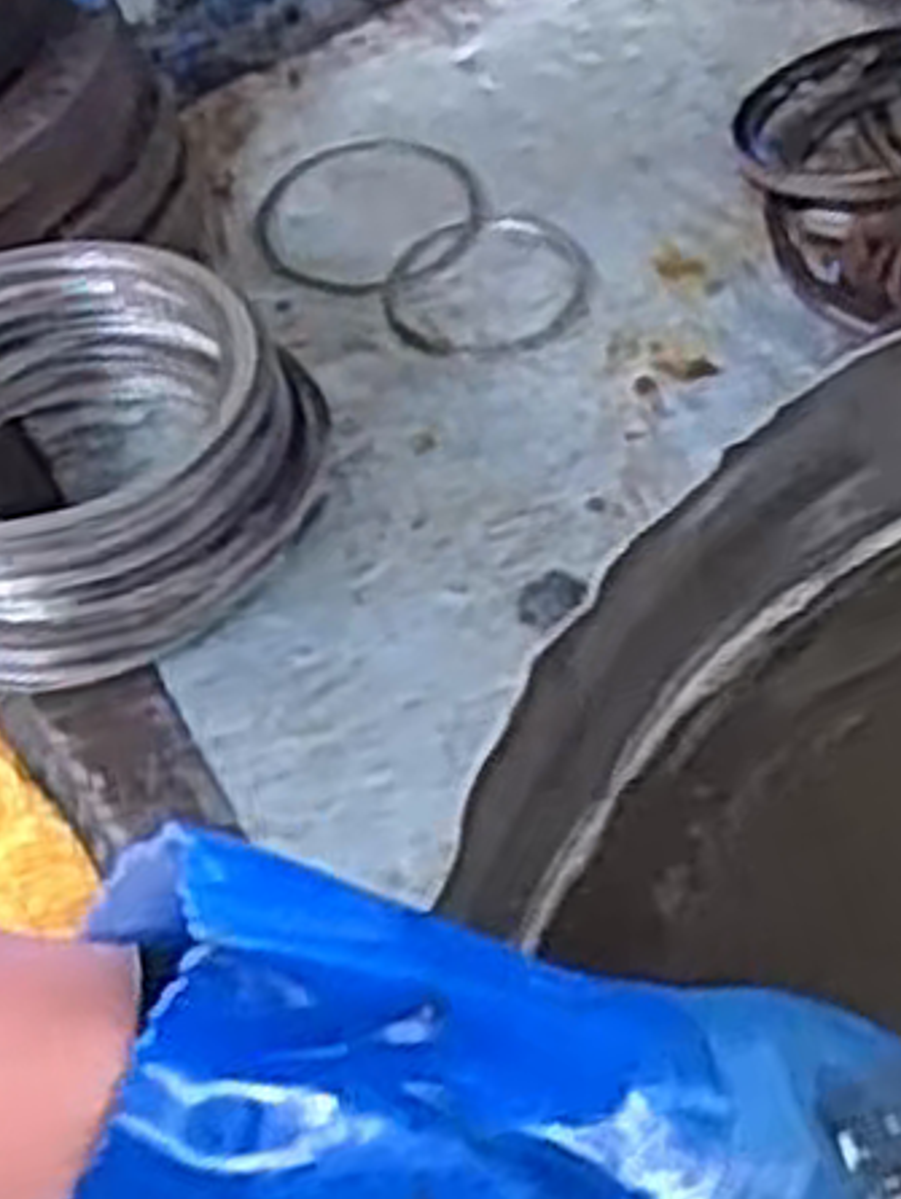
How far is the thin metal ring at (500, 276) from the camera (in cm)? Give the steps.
Edge pixels: (380, 294), (596, 282)
True span ~ 12.7 cm
Apparent span = sqrt((596 - 380)**2 + (294 - 282)**2) = 216 px
Focal length ~ 2040 px
Depth = focal length * true span / apparent span = 2040 * 12.7 / 216 = 119.9 cm
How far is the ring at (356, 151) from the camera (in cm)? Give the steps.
Edge pixels: (250, 220), (485, 220)
True span ~ 14.5 cm
Apparent span = 485 - 250 = 235 px
Depth = focal length * true span / apparent span = 2040 * 14.5 / 235 = 125.9 cm
